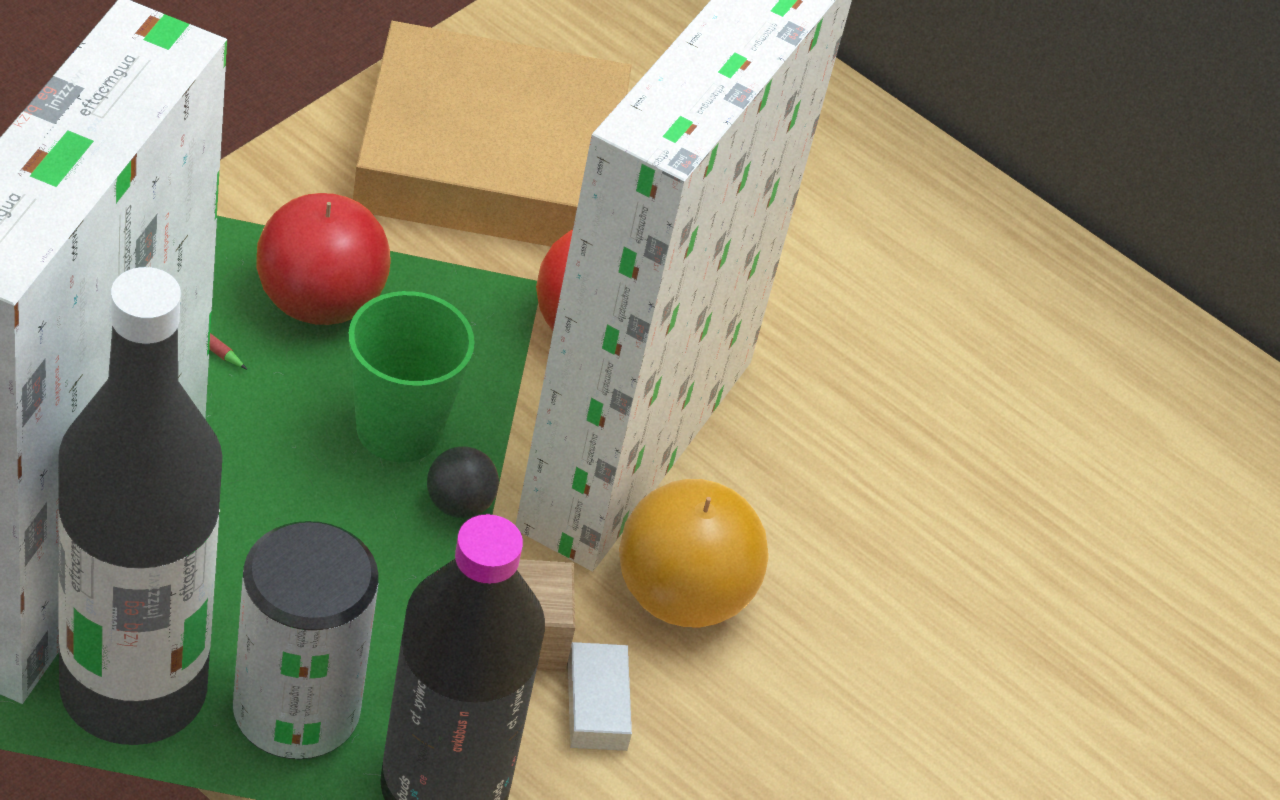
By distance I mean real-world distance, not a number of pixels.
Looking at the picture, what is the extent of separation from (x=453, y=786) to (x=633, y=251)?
0.28m

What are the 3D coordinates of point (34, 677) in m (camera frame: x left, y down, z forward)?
(0.311, 0.142, 1.438)

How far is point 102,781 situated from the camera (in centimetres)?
232.4

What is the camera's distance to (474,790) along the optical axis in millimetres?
1393

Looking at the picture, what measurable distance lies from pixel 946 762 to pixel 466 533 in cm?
34.9

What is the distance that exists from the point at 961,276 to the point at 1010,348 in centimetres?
6.2

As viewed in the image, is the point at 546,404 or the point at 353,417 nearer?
the point at 546,404

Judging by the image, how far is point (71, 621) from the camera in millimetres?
1373

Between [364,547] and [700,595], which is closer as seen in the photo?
[364,547]

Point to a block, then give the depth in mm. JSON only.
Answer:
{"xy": [599, 696], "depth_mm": 1475}

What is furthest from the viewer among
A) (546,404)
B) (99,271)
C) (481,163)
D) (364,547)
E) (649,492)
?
(481,163)

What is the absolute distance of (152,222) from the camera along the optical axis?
1.34 meters

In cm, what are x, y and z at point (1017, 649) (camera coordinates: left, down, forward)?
(-21.0, 13.9, 156.0)

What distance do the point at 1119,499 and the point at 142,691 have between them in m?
0.59

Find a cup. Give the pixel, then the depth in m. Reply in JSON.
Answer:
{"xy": [408, 353], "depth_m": 1.583}

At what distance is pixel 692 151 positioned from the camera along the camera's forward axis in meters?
1.33

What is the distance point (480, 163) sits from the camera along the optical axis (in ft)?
5.54

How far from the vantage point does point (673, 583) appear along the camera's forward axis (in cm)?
148.5

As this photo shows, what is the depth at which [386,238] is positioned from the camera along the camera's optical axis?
1.62m
